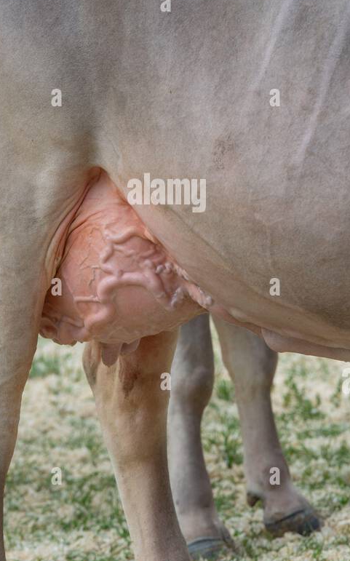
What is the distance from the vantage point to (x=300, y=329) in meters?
2.59

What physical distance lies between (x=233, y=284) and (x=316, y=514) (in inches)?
72.9

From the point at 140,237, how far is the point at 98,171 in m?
0.17

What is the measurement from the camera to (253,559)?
3.97 m

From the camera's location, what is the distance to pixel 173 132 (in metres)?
2.51

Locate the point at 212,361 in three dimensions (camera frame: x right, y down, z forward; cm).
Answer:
(12, 27, 430)

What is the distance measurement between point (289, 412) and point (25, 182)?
2.90m

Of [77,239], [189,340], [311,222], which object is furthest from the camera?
[189,340]

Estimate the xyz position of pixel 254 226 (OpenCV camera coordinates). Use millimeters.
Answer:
(152, -103, 2438)

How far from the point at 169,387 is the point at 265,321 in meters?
0.70

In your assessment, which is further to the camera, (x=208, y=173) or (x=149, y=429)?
(x=149, y=429)

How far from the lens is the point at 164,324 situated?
288 centimetres

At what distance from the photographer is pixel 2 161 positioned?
8.98ft

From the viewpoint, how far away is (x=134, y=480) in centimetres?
324

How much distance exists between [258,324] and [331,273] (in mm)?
333

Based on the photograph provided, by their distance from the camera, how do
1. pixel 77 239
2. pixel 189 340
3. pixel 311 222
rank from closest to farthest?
pixel 311 222
pixel 77 239
pixel 189 340

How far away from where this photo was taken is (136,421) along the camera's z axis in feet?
10.6

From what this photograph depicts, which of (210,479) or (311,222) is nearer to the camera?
(311,222)

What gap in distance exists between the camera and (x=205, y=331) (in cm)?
430

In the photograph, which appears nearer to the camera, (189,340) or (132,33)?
(132,33)

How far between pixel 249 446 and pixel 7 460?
5.07ft

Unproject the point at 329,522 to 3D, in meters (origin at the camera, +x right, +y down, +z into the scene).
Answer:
(0.51, 0.79, 4.22)

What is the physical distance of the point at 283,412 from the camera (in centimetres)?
551
